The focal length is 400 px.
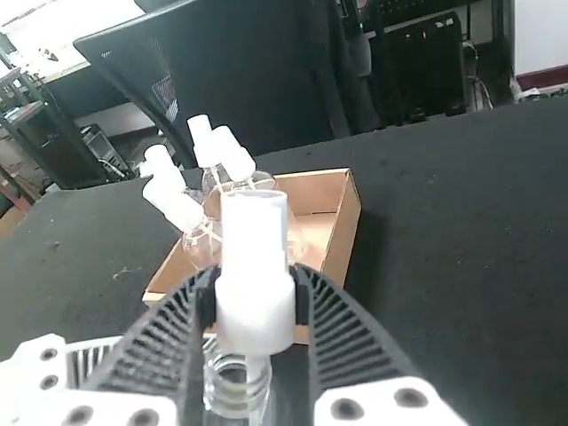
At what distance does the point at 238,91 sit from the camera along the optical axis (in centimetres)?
71.4

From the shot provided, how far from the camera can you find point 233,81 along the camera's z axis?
702 millimetres

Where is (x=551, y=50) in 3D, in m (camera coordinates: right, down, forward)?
(0.906, -0.527, 1.329)

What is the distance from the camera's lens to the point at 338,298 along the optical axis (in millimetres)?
109

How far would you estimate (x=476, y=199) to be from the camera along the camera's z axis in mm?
332

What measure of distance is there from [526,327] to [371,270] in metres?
0.11

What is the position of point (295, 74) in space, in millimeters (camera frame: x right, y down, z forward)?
(30, -228, 679)

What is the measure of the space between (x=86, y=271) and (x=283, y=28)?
45.4 cm

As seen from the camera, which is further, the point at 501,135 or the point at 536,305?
the point at 501,135

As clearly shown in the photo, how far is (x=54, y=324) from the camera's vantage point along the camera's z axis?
42.7 cm

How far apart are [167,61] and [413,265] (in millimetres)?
572

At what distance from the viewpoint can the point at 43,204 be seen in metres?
0.65

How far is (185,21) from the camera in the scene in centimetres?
64.3

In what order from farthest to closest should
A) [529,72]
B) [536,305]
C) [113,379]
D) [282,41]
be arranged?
1. [529,72]
2. [282,41]
3. [536,305]
4. [113,379]

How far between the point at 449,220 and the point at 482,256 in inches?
1.70

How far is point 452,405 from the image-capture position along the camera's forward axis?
0.771 feet

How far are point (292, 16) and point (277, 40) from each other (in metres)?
0.04

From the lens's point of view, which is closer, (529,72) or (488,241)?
(488,241)

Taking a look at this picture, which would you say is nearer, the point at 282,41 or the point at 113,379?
the point at 113,379

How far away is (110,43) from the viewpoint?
0.69 m

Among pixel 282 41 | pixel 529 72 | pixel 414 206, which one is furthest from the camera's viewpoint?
pixel 529 72

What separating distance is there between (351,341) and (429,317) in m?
0.21

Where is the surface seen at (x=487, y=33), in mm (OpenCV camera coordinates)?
(708, -595, 1363)
